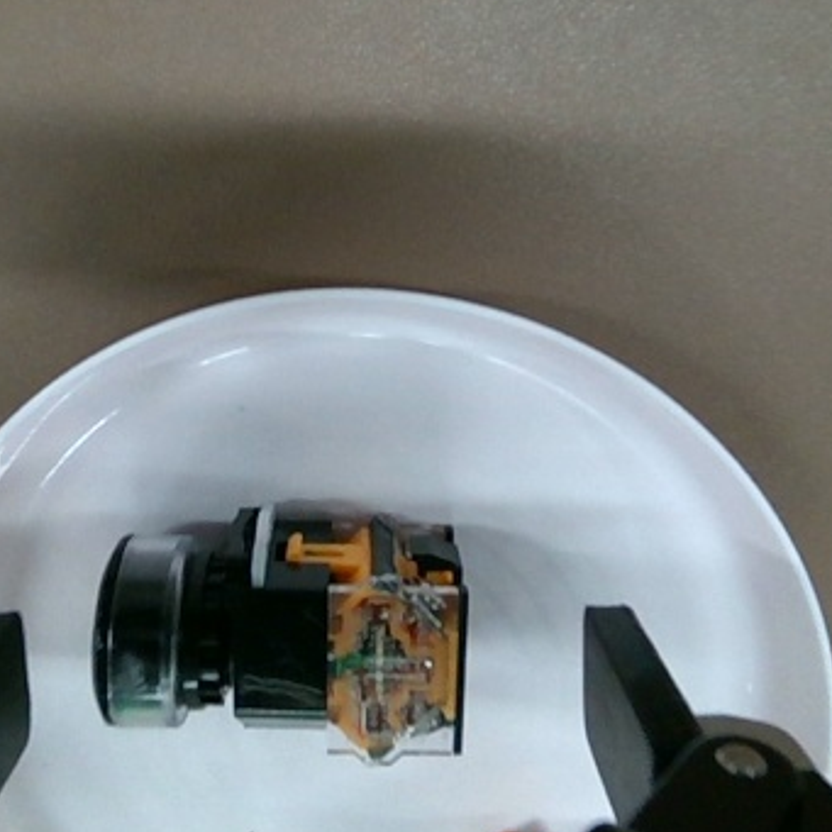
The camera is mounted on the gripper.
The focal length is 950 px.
- The white plate at pixel [557, 428], left or right of the fingertips, and how much?
- right: 1.9 in
- Compute the up-down displacement of the white plate at pixel [557, 428] from the gripper's pointing axis in the gripper frame.
- up: 1.1 in
- How much does the wrist need to advance for the fingertips to be even with the white plate at pixel [557, 428]?
- around 0.9 in
